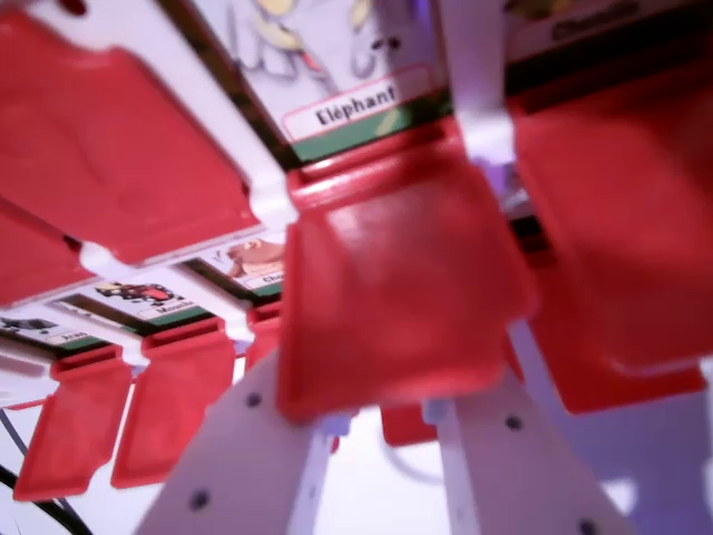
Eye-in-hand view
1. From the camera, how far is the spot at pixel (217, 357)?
3.8 inches
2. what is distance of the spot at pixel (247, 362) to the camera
3.6 inches
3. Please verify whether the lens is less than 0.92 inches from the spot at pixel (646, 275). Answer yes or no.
no
